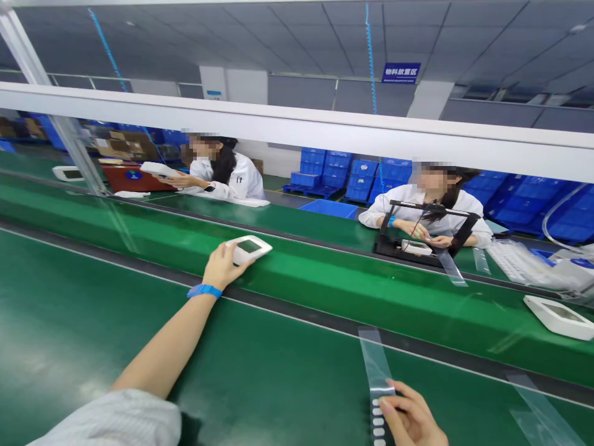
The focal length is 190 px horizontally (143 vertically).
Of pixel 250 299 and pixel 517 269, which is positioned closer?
pixel 250 299

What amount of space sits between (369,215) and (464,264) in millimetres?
472

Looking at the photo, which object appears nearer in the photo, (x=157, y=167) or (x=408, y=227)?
(x=408, y=227)

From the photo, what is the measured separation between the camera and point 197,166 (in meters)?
1.239

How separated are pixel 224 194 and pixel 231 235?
0.955 ft

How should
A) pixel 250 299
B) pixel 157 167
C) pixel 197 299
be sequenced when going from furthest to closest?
pixel 157 167 > pixel 250 299 > pixel 197 299

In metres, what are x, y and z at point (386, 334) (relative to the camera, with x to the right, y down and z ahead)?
(0.183, 0.302, 0.361)

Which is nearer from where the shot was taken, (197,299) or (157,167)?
(197,299)

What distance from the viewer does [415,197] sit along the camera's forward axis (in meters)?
0.820

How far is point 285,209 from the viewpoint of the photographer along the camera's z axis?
1.103 metres

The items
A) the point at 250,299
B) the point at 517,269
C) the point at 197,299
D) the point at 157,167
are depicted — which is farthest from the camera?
the point at 157,167

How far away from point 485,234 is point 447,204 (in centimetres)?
29.0

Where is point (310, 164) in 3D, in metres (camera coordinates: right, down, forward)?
(0.303, -1.632, 4.133)

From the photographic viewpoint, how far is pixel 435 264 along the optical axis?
0.598m

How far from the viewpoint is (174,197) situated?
1.303 m

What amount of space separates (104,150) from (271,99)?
13.956 ft

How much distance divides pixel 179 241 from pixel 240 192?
1.608 ft

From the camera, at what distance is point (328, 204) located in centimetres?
176.3

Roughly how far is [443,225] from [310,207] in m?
1.129

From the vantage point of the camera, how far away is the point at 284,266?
22.97 inches

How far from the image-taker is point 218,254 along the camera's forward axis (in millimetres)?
535

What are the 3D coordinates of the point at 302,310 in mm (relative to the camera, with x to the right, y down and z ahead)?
(15, 258, 431)

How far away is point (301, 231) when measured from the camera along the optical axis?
1106mm
